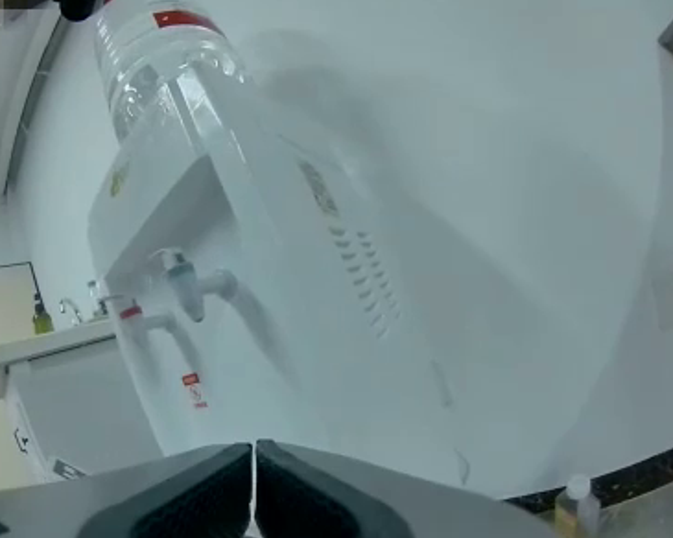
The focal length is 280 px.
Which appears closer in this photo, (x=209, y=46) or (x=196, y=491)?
(x=196, y=491)

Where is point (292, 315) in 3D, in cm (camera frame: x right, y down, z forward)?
(-3.0, 3.2, 18.9)

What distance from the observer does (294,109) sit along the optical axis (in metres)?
0.525

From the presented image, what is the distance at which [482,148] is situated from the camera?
0.431 meters

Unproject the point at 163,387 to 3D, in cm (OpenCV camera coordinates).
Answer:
(-21.8, 15.4, 29.0)

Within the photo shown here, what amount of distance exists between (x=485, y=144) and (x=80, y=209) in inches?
57.50

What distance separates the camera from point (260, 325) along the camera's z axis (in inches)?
9.03

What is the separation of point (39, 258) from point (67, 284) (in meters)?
0.663

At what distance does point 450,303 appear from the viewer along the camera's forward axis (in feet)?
1.494

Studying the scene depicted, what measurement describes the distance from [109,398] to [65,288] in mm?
1018

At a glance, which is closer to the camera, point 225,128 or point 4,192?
point 225,128

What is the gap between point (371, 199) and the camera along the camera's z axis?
19.33 inches

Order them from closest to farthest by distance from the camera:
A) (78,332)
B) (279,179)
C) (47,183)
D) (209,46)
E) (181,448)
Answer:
(279,179) → (181,448) → (209,46) → (78,332) → (47,183)

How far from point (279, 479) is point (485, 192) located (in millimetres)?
477

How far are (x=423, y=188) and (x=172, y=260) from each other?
1.299ft

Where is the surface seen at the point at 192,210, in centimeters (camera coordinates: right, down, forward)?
(-13.2, -5.8, 23.7)

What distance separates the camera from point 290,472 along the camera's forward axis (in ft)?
0.239

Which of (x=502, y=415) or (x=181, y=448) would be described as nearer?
(x=181, y=448)

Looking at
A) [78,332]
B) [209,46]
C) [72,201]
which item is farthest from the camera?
[72,201]

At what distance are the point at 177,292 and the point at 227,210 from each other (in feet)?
0.273

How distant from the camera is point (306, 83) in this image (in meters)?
0.511

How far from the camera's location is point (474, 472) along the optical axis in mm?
439

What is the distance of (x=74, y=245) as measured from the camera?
0.961m
